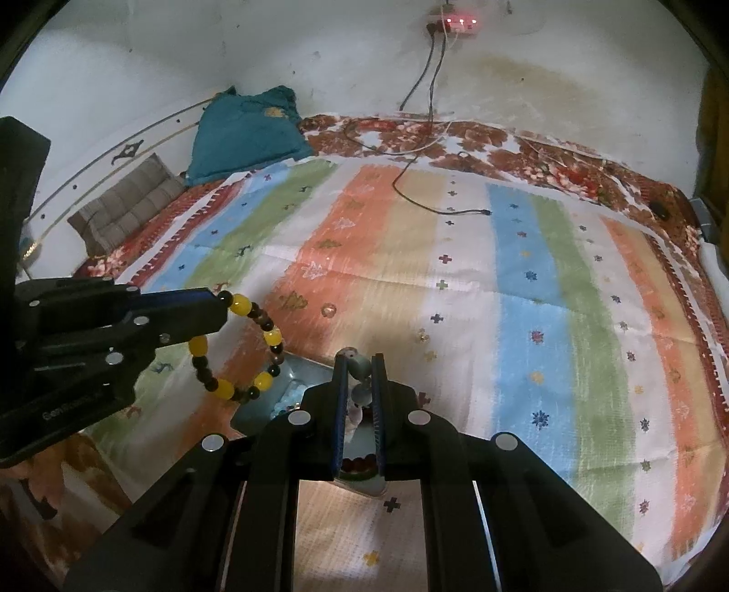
Seen from the camera, point (x=277, y=262) lies at a depth of 42.9cm.
Ranking point (x=460, y=89) and point (x=583, y=223) by depth, the farther comes out as point (x=460, y=89).
distance from point (x=279, y=306) to point (x=583, y=223) is roughly 67.2cm
The camera's distance to point (x=354, y=507) comes out to 19.9cm.
In camera coordinates, point (x=279, y=306) has a depth of 36.6cm.
